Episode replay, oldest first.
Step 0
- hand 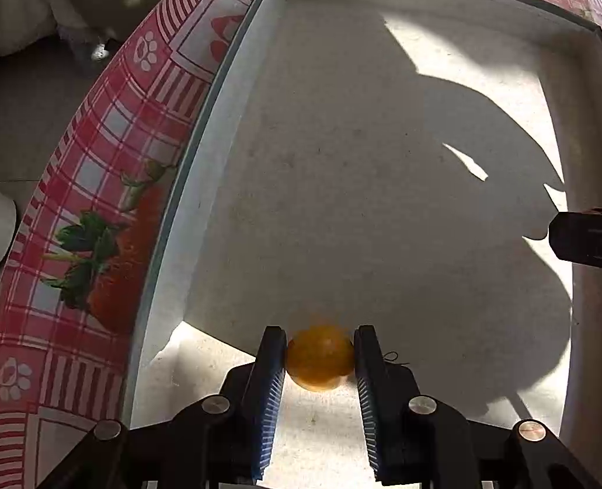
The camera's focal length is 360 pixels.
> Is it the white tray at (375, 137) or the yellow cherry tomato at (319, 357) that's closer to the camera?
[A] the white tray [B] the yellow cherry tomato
[B]
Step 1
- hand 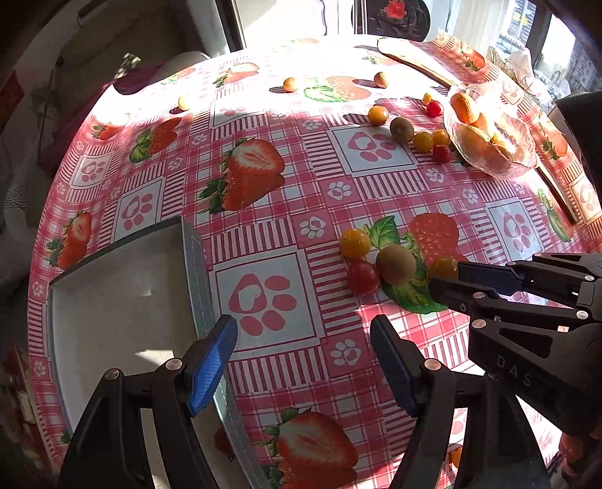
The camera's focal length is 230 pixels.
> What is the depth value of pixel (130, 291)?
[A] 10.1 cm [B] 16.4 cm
[B]
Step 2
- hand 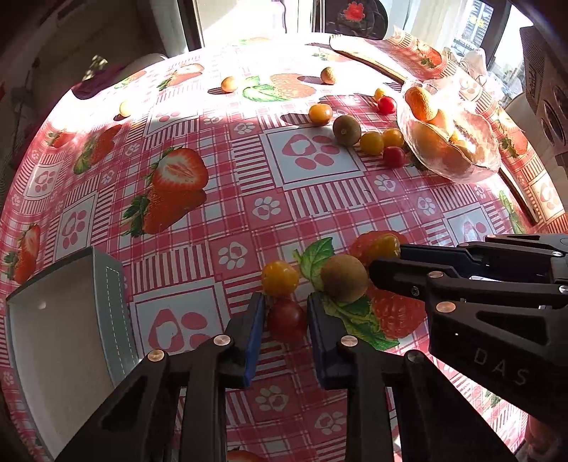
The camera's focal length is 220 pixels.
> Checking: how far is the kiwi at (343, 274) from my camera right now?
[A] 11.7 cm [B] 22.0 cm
[A]
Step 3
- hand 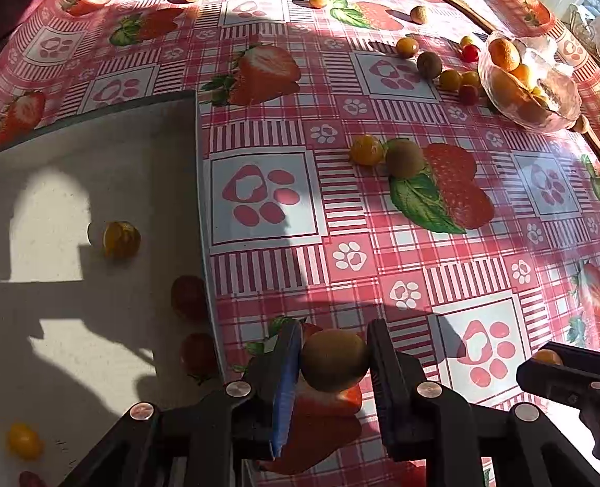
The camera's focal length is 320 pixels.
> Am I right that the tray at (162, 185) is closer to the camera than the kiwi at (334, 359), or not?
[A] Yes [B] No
[B]
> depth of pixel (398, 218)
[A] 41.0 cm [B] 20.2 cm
[B]
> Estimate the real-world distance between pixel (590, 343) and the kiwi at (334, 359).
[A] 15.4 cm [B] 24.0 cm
[B]
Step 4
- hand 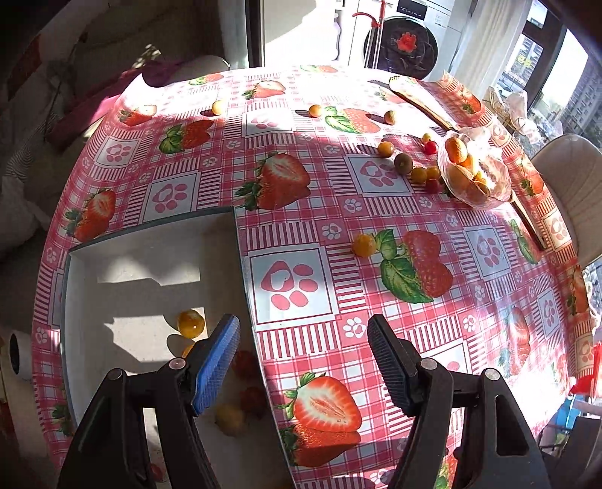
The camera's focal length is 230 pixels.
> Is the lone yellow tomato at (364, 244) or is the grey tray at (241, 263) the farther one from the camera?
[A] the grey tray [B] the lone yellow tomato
[B]
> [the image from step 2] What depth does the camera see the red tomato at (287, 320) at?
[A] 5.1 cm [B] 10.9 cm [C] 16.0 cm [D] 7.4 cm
[B]
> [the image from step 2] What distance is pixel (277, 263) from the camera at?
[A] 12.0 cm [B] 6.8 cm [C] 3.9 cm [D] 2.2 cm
[A]
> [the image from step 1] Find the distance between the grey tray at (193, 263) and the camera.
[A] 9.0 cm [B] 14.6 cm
[B]
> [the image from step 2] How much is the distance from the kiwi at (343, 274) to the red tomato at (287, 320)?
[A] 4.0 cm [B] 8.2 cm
[A]
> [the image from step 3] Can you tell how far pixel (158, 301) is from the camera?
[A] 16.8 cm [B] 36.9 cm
[A]
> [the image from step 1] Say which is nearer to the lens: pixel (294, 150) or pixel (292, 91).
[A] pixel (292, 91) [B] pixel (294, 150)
[B]
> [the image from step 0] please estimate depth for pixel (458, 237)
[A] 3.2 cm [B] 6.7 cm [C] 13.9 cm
[C]
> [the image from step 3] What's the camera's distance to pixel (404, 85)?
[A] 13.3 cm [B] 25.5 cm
[B]
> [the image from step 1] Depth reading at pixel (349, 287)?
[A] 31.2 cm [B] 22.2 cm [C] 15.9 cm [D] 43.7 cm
[C]
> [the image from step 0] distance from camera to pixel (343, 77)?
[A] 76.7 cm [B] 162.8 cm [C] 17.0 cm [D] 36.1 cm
[C]
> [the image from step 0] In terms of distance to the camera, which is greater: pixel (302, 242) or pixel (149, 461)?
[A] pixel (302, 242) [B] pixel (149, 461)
[A]
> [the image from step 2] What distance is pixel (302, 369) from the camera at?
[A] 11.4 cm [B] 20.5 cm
[A]
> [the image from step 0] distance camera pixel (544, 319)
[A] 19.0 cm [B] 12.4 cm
[B]
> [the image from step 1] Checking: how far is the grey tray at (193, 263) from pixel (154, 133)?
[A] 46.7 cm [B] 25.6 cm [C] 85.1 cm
[B]
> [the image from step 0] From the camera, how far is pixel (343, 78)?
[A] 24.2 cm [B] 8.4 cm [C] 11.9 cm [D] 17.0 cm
[D]
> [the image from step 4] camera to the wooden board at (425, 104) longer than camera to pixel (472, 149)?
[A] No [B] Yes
[B]
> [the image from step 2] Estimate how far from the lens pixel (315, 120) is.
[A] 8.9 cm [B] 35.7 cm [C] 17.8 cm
[C]
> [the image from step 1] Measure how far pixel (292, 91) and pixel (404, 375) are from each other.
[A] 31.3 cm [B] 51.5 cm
[A]
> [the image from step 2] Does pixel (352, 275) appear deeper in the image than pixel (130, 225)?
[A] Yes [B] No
[B]
